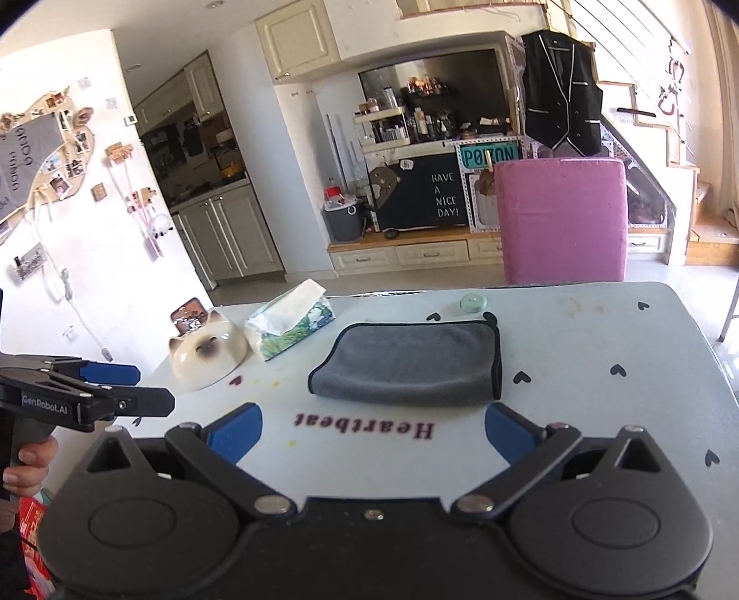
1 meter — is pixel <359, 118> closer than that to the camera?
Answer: no
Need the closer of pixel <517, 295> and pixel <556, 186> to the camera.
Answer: pixel <517, 295>
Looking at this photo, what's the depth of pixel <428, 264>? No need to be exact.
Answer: around 2.3 meters
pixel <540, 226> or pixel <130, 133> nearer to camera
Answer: pixel <130, 133>
